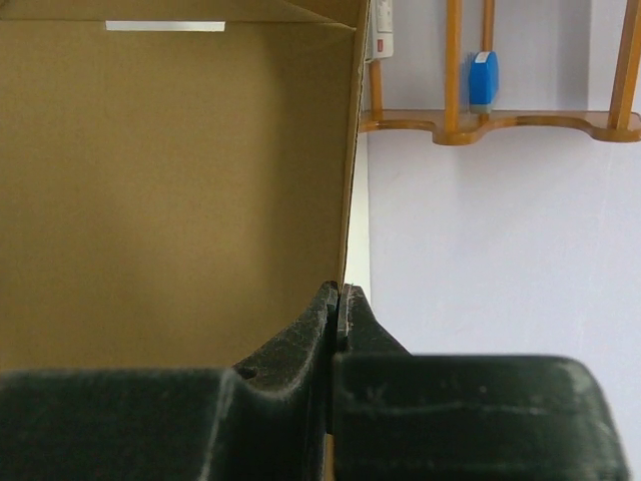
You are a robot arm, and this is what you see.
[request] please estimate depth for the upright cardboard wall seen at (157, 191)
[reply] The depth of the upright cardboard wall seen at (157, 191) is 0.218 meters.
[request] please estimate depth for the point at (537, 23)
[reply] The depth of the point at (537, 23) is 0.443 meters.
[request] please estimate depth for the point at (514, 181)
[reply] The depth of the point at (514, 181) is 0.502 meters.
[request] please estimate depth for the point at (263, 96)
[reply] The depth of the point at (263, 96) is 0.200 meters.
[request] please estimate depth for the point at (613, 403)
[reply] The depth of the point at (613, 403) is 0.520 meters.
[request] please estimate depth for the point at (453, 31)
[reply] The depth of the point at (453, 31) is 0.347 meters.
